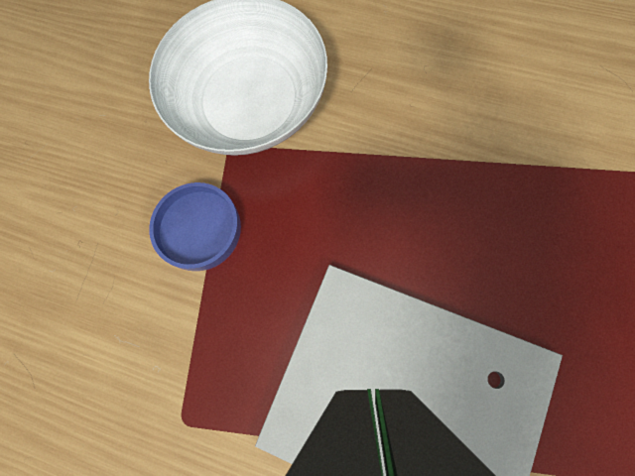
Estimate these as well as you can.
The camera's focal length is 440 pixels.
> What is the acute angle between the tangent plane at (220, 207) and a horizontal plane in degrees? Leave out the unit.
0
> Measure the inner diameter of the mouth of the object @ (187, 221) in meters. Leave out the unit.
0.064
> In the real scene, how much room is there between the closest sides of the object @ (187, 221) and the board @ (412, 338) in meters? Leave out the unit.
0.076
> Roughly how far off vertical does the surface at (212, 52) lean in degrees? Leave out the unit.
48
